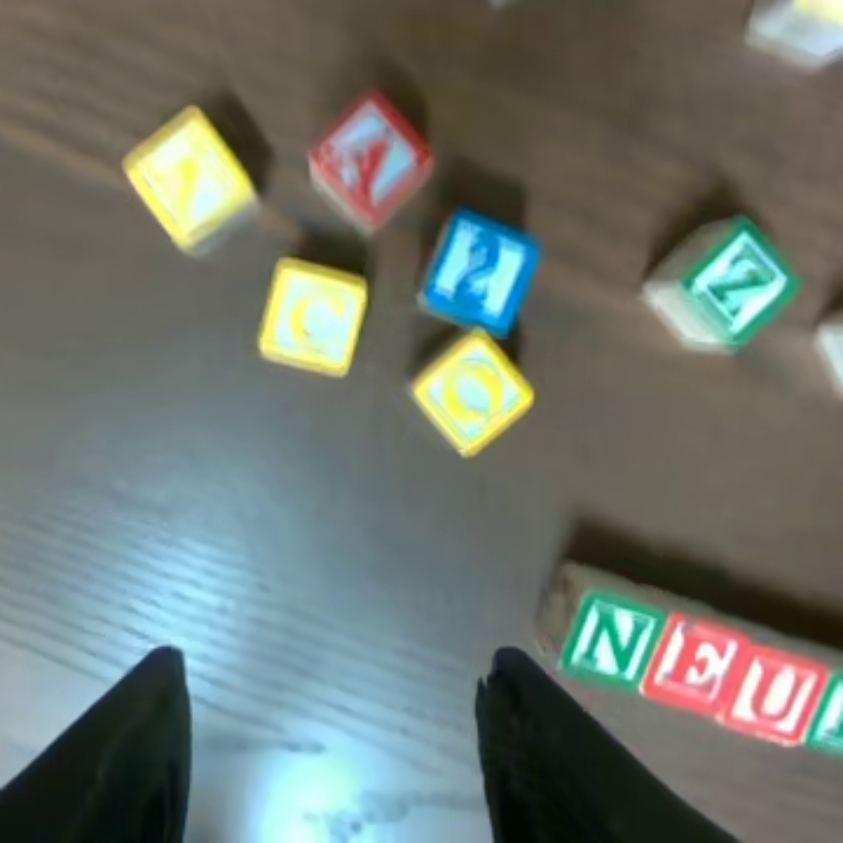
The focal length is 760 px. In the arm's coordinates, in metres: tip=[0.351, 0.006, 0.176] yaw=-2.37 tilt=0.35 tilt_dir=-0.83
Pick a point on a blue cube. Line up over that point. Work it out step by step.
Blue cube: pixel (478, 268)
Going straight down, the gripper lands at: (316, 461)
Error right in the image ~ 0.051 m
Error up in the image ~ 0.068 m
Image right, in the arm's axes = (cos(yaw), sin(yaw)) = (cos(-2.37), sin(-2.37)) = (-0.717, -0.697)
Image up, in the arm's axes = (-sin(yaw), cos(yaw)) = (0.697, -0.717)
Move = error right * image right + error up * image up = 0.051 * (-0.717, -0.697) + 0.068 * (0.697, -0.717) = (0.011, -0.084) m
Goal = tip + move = (0.351, 0.006) + (0.011, -0.084) = (0.362, -0.078) m
Distance to move = sqrt(0.011**2 + (-0.084)**2) = 0.085 m
Lined up before the move (within 0.02 m)? 0.085 >= 0.02, so no
